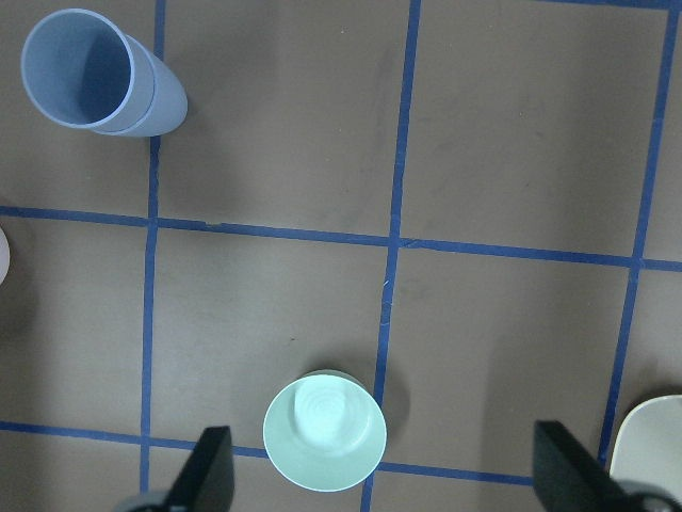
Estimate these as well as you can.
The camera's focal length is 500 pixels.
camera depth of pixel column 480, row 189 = 48.4 centimetres.
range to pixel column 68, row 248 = 51.6 centimetres.
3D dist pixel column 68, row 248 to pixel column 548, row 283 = 49.2 centimetres.
